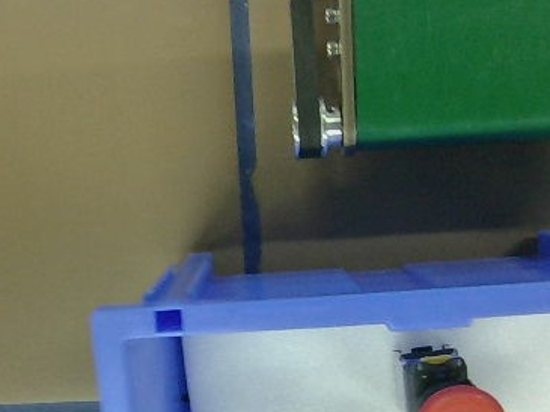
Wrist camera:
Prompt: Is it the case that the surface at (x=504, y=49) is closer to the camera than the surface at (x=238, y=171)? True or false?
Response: True

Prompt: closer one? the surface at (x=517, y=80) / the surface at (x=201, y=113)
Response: The surface at (x=517, y=80)

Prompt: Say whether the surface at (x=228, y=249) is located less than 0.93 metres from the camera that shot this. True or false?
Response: True

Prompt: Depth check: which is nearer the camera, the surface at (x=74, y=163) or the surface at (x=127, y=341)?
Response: The surface at (x=127, y=341)

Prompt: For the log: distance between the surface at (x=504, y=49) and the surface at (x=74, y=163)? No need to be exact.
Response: About 0.23 metres

